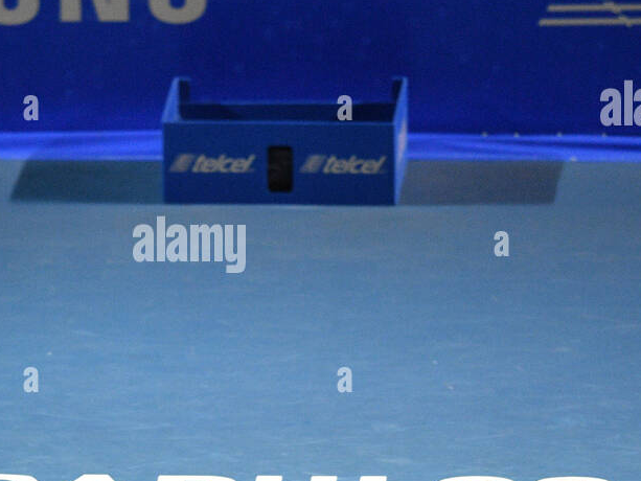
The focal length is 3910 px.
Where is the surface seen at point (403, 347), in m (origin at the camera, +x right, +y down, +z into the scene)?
(0.41, 0.53, 19.39)

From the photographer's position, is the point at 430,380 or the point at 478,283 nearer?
the point at 430,380

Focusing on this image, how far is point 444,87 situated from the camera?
30256mm

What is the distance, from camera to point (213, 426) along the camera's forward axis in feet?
55.2

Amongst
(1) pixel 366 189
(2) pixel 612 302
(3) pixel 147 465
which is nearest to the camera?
(3) pixel 147 465

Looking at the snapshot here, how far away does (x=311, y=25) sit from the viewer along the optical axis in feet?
99.0

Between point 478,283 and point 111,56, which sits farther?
point 111,56

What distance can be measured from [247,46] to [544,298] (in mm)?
9115

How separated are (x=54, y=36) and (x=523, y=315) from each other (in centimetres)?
1015

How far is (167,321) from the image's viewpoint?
20.4 metres

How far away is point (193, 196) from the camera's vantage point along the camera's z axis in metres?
26.4

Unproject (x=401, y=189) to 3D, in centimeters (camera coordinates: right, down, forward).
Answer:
(57, -36, 2753)

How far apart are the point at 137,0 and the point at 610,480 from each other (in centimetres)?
1510

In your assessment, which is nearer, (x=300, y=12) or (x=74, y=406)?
(x=74, y=406)

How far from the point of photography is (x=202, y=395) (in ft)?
58.2

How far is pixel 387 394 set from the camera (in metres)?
17.8

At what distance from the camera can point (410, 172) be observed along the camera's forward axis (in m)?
28.7

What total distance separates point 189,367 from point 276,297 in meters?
2.83

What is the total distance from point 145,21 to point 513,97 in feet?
9.50

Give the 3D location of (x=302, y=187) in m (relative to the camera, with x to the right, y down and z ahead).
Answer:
(-0.12, -0.36, 26.44)

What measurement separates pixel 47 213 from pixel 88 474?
1053cm

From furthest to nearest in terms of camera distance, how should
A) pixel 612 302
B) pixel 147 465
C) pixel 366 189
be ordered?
pixel 366 189, pixel 612 302, pixel 147 465

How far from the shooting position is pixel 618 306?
21.1 m
